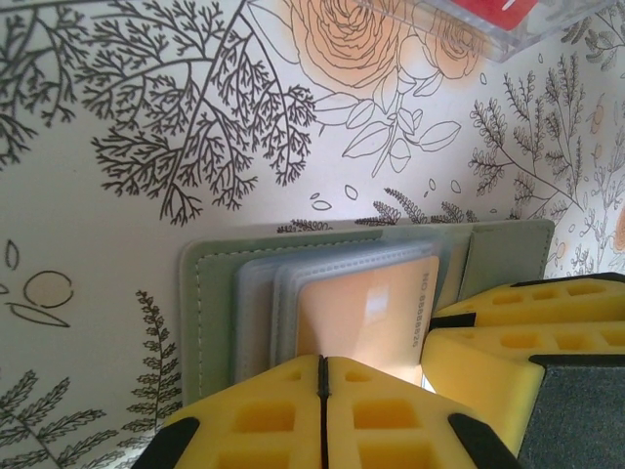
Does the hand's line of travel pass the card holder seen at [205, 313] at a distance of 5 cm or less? Yep
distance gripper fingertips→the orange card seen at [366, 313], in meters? Approx. 0.020 m
